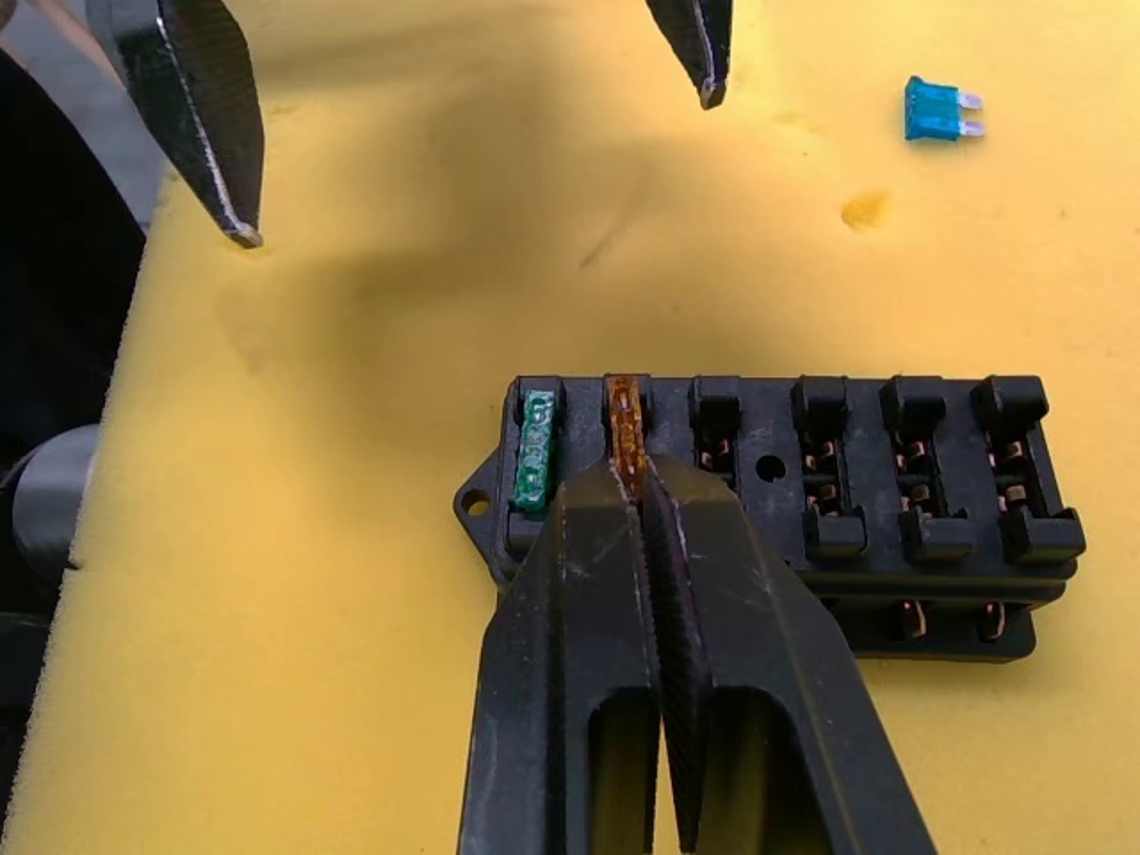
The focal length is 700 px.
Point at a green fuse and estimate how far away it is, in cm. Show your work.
Position in the image: (533, 456)
Edge pixels: (528, 513), (543, 391)
Size in the image = √((543 - 528)² + (513 - 391)²) = 123 px
Physical size ≈ 2.1 cm
Distance = focal length · physical size / size in the image = 700 · 2.1 / 123 = 12.0 cm
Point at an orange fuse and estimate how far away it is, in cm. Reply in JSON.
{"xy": [620, 419], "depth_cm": 11.6}
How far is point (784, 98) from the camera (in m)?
0.187
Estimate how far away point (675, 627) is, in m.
0.066
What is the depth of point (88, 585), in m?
0.143
